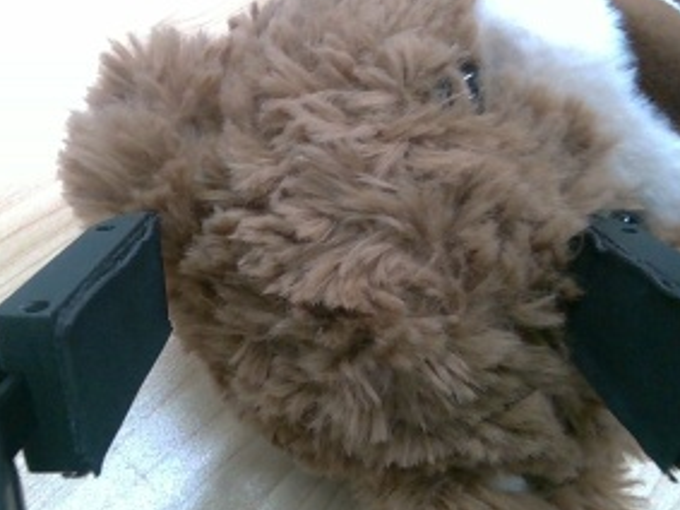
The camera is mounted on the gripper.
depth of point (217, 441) 6.0 in
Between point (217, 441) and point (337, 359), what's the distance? 3.1 in
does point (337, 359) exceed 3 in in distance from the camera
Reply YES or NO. YES
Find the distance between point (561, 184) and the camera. 4.1 in
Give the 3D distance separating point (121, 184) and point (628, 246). 3.8 in
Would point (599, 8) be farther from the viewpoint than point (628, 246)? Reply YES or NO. YES
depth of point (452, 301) 3.9 in
